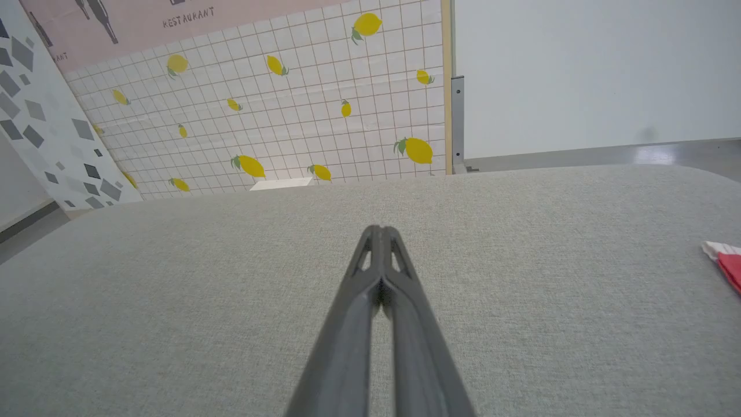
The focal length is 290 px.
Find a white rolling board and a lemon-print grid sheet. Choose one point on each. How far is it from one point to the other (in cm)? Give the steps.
White rolling board: at (608, 73), depth ≈ 85.3 cm
Lemon-print grid sheet: at (250, 102), depth ≈ 89.0 cm
Offset in the image plane ≈ 110.6 cm
Depth offset = 89.0 - 85.3 = 3.7 cm
Straight-line distance = √(offset in the image plane² + depth offset²) = √(110.6² + 3.7²) = 110.7 cm
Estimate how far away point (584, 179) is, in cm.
34.0
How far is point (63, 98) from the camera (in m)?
0.97
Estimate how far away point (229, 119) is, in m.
0.93
